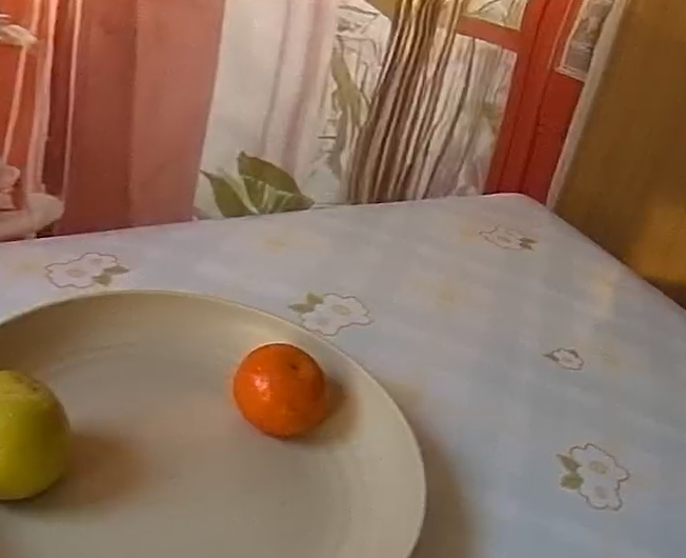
Quick one: the spot at pixel (185, 151) or the spot at pixel (103, 313), which is farther out from the camera? The spot at pixel (185, 151)
Which is nearer in depth, the spot at pixel (43, 364) or the spot at pixel (418, 404)? The spot at pixel (43, 364)
Report the depth difference of the spot at pixel (606, 147) with respect to the spot at pixel (75, 389). In meters, please. 0.458 meters
Find the depth of the spot at pixel (622, 410). In meters, please. 0.418 meters
